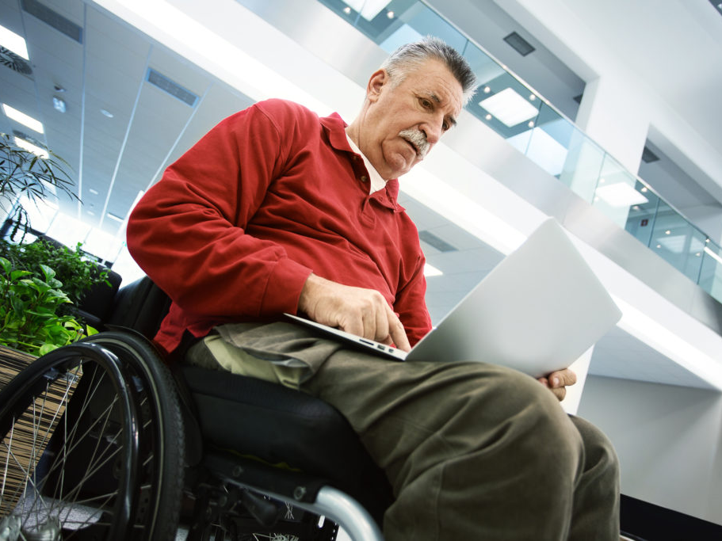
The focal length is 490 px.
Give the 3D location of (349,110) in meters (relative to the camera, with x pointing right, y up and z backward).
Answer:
(-0.09, 1.35, -4.10)

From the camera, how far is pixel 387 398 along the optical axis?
559mm

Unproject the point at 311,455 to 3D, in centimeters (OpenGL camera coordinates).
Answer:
(-6, -22, -57)

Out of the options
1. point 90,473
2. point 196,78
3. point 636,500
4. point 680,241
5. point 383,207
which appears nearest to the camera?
point 90,473

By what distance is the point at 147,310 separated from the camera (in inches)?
48.5

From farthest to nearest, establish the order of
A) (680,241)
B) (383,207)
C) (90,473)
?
(680,241), (383,207), (90,473)

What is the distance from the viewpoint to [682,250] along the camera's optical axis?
623cm

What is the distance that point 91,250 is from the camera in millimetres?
16628

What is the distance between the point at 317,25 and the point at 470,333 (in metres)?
3.88

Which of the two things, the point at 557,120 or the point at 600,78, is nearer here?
the point at 557,120

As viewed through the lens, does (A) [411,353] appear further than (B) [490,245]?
No

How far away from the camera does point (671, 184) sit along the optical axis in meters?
8.65

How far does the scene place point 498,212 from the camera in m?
4.98

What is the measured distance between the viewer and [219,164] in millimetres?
813

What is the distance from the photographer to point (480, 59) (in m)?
4.56

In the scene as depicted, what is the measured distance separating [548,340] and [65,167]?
10.1 metres

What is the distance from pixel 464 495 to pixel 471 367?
5.0 inches

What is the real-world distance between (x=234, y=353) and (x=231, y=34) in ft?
12.1

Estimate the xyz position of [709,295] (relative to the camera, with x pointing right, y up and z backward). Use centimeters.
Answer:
(481, -34, -657)

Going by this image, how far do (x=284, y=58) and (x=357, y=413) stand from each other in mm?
3847

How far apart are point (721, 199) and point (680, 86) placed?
2.63 m

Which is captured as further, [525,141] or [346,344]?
[525,141]

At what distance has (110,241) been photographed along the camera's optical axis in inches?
673
